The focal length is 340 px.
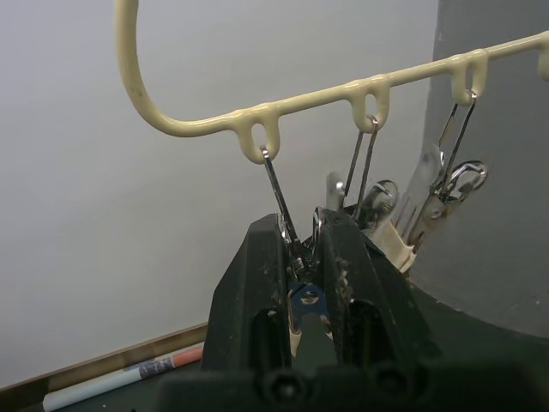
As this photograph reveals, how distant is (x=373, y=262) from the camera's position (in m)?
0.072

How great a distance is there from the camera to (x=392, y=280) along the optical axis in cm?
7.0

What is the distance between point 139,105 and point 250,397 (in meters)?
0.066

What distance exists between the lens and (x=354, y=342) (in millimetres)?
68

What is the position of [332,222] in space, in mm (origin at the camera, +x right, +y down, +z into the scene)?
(14, 5, 89)

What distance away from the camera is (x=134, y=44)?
72mm

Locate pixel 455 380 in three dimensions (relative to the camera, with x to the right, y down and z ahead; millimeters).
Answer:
(23, 23, 44)

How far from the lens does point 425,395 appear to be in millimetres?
43

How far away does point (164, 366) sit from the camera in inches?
36.54

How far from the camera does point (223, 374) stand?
0.049m

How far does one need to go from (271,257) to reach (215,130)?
3.8cm

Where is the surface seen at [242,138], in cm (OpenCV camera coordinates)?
(-1.0, -1.8, 9.4)

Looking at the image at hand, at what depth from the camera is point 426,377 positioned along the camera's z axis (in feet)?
0.147

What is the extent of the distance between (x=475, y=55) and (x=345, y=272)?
0.412ft

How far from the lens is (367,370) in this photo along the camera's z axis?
49mm

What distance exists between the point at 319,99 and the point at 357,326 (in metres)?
0.065

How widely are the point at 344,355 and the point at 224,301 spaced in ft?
0.091

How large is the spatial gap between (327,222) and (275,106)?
3.6cm
